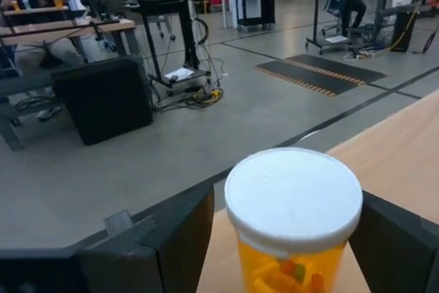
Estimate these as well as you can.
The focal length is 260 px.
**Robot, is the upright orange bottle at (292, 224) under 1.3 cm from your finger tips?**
No.

